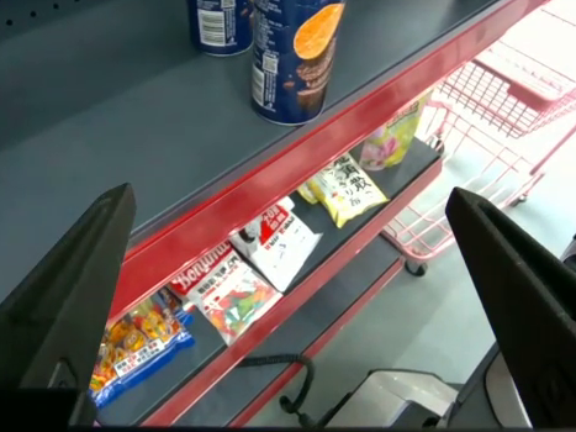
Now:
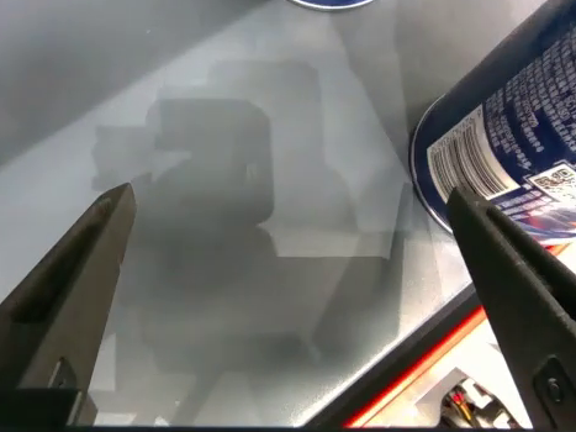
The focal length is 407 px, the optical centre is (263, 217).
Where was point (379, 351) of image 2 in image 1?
[253, 155]
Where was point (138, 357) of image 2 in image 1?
[148, 163]
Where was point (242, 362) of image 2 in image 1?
[194, 162]
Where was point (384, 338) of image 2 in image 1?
[255, 151]
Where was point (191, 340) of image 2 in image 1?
[171, 156]
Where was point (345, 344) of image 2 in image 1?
[239, 154]
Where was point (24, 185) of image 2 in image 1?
[96, 113]
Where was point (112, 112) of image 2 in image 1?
[136, 89]
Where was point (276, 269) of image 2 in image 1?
[209, 133]
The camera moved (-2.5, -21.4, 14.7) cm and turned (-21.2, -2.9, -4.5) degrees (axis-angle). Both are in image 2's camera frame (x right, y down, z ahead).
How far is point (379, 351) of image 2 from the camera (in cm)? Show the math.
Match in image 1: (253, 155)
Lens distortion: small
With the camera's turn undone = (253, 155) rotated by (21.2, 2.9, 4.5) degrees = (286, -16)
Parallax in y = -16 - 351 = -367 px
Pixels from centre = -16 - 217 = -233 px
Depth = (focal length · move down - pixels from centre · move ahead) / parallax = (407 · (-21.4) - (-233) · 14.7) / (-367) = (-8709.8 - (-3425.1)) / (-367) = -5284.7 / (-367) = 14.4 cm
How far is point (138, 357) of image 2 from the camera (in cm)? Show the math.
Match in image 1: (148, 163)
Lens distortion: small
With the camera's turn undone = (148, 163) rotated by (21.2, 2.9, 4.5) degrees = (168, -14)
Parallax in y = -14 - 357 = -371 px
Pixels from centre = -14 - 217 = -231 px
Depth = (focal length · move down - pixels from centre · move ahead) / parallax = (407 · (-21.4) - (-231) · 14.7) / (-371) = (-8709.8 - (-3395.7)) / (-371) = -5314.1 / (-371) = 14.3 cm
